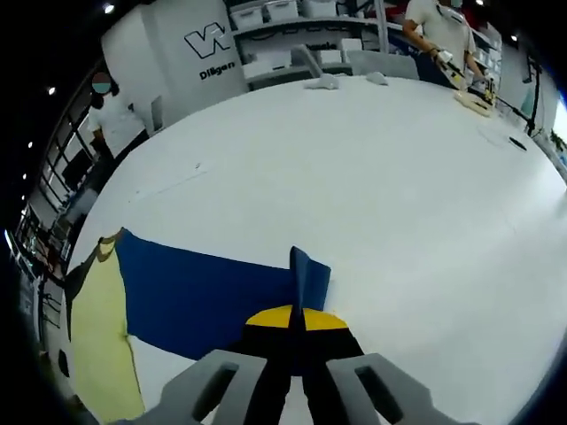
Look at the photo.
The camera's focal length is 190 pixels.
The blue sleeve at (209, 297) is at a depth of 0.162 meters.
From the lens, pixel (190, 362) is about 0.124 meters away.
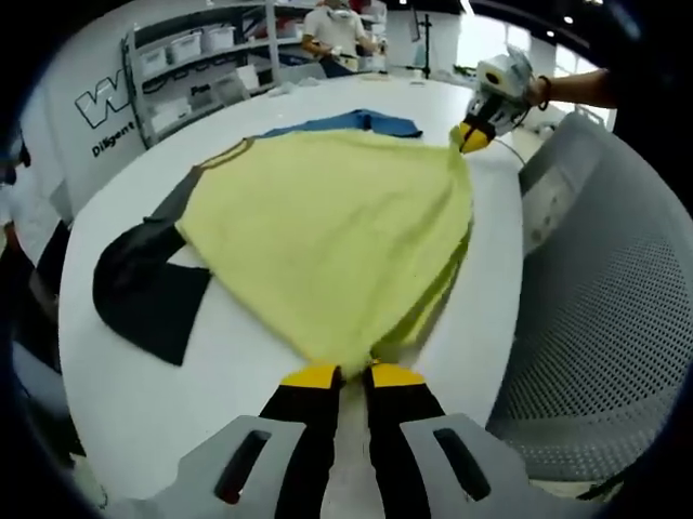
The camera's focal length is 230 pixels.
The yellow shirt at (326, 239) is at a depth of 0.187 meters.
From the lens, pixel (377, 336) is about 0.129 meters away.
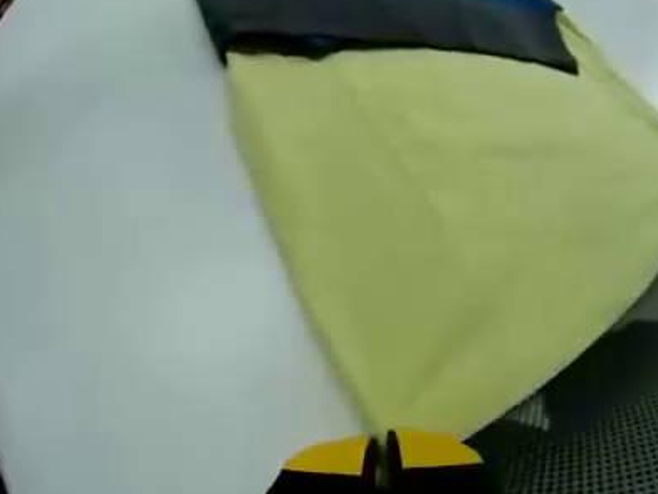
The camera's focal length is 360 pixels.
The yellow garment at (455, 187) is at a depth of 0.162 meters.
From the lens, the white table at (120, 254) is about 0.146 meters away.
